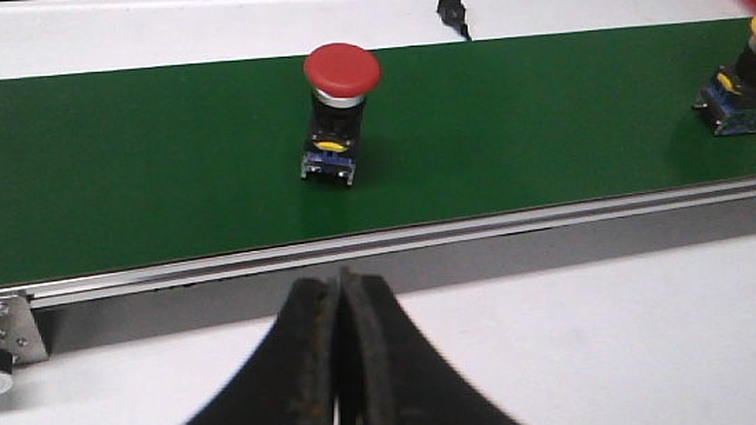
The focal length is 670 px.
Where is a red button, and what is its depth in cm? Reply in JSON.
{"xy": [341, 69], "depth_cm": 33.2}
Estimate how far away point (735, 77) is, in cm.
41.3
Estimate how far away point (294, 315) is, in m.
0.10
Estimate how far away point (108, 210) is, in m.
0.35
